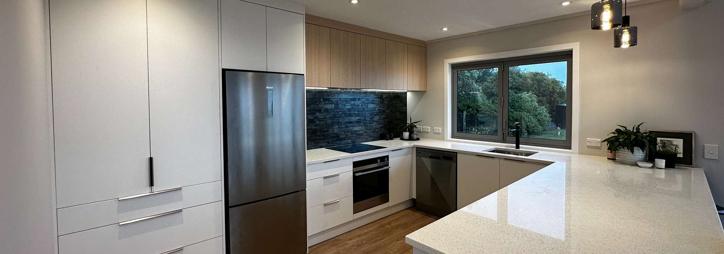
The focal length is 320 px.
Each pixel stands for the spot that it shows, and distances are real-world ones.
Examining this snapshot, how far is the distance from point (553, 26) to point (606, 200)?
2.27 m

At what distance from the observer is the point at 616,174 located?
7.48 ft

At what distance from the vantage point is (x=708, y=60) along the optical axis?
2490 mm

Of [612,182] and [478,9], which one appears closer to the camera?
[612,182]

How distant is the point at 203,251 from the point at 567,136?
3.59m

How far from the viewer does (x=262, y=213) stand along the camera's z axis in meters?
2.48

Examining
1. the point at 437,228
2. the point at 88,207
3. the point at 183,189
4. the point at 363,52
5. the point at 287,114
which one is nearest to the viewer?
the point at 437,228

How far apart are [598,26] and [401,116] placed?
3068 mm

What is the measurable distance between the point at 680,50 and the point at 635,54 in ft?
0.93

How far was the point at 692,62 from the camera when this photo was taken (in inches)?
101

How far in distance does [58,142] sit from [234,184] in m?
0.99

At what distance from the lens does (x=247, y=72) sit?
2.33m

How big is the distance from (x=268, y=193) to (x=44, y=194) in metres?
1.53

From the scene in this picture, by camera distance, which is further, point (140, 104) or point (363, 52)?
point (363, 52)

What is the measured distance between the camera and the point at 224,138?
2.29 metres

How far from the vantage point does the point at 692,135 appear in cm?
255

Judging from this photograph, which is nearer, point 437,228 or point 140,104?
point 437,228

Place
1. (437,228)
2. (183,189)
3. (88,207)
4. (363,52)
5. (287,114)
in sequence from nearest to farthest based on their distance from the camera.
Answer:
(437,228), (88,207), (183,189), (287,114), (363,52)

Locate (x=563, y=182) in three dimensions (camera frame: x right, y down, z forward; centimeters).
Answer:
(128, 36, 203)

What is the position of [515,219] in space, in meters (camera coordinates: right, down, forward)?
(0.67, 0.40, 1.38)

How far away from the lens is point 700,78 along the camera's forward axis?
2.53 metres

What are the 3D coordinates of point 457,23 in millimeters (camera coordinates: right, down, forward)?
(1037, -1122, 3449)

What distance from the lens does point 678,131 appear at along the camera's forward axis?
2643 mm
